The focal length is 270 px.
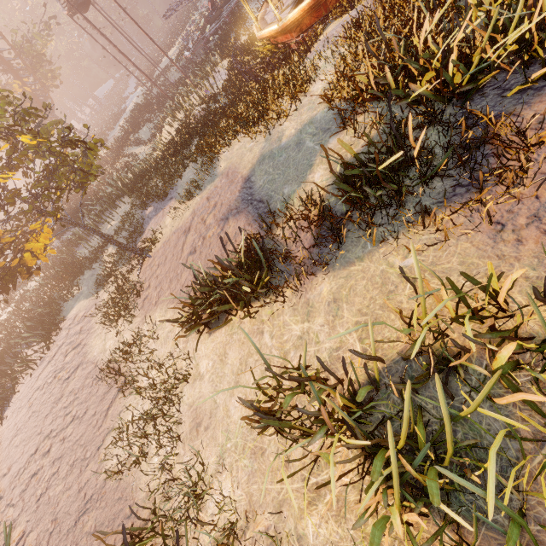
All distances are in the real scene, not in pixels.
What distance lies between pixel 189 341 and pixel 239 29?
27.1 meters

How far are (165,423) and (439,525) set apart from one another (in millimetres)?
5085

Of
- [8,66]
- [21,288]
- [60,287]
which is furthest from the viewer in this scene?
[8,66]

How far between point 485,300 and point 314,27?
1411 centimetres

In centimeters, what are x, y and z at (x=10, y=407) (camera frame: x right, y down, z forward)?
(-929, 476, 966)

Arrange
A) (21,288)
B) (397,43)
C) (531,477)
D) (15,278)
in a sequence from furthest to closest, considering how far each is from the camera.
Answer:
(21,288) > (15,278) > (397,43) > (531,477)

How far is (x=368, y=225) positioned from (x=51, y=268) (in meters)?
20.3

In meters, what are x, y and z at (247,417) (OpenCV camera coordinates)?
(-0.35, 2.02, 3.80)

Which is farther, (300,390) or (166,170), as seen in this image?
(166,170)

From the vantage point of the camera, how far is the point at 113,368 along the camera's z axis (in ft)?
25.3

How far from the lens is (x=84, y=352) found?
949 cm

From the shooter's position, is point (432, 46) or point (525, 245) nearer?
point (525, 245)

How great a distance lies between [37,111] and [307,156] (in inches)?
261

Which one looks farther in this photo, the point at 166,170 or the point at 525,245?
the point at 166,170

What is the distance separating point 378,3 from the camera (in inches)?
300

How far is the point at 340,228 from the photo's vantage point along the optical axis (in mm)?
4914

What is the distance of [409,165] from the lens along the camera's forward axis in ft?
14.8

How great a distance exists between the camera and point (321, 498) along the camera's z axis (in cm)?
345

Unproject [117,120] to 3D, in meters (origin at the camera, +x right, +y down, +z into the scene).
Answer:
(-26.68, -26.10, 46.78)

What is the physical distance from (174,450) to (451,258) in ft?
19.1

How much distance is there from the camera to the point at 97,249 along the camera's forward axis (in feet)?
45.5

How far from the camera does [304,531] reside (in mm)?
3385

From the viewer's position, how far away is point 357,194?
16.2ft
